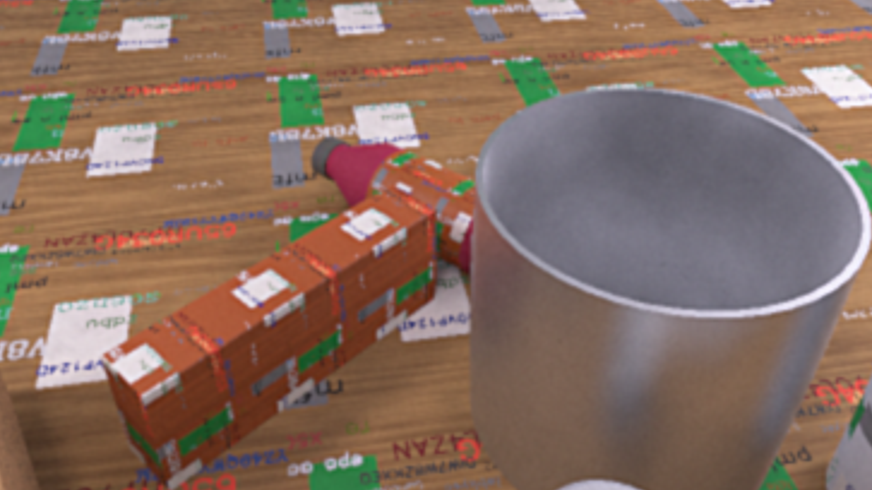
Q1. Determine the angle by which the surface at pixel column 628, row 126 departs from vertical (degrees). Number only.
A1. 0

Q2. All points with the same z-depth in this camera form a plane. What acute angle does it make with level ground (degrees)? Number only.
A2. 50

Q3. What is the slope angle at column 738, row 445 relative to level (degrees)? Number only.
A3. 89

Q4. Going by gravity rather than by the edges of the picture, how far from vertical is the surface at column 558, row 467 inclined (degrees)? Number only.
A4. 2

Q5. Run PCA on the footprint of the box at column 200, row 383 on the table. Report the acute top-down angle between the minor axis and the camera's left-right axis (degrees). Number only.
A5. 43

